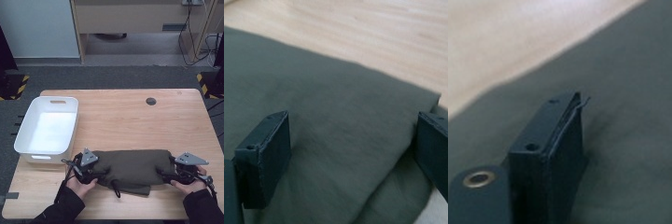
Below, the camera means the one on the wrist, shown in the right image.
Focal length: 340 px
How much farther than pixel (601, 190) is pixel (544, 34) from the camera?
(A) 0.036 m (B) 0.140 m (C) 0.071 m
C

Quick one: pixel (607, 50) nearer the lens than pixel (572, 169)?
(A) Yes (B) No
B

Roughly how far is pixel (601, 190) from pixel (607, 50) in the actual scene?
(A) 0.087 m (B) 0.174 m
A

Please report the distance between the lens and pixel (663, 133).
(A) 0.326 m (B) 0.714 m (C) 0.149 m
C

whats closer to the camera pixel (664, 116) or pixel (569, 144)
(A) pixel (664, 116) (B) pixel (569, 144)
B

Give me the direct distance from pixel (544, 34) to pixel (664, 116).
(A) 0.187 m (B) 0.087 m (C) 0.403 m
B

